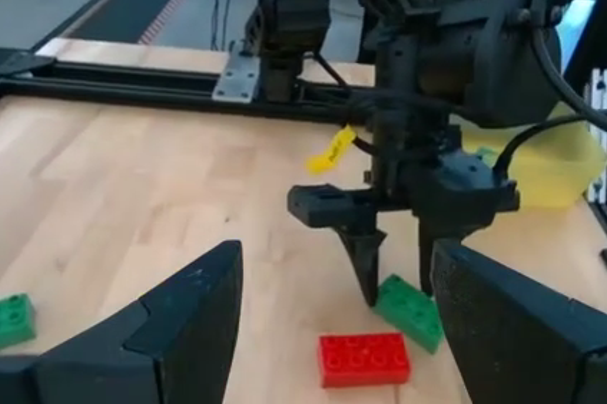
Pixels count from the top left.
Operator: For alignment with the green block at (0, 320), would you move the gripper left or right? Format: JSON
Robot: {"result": "left"}
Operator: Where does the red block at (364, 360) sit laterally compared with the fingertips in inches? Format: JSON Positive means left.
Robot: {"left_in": -1.6}
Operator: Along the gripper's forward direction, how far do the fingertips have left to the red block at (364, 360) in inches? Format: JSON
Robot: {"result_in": 6.9}
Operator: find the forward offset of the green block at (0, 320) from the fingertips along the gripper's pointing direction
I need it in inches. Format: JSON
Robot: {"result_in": 7.4}
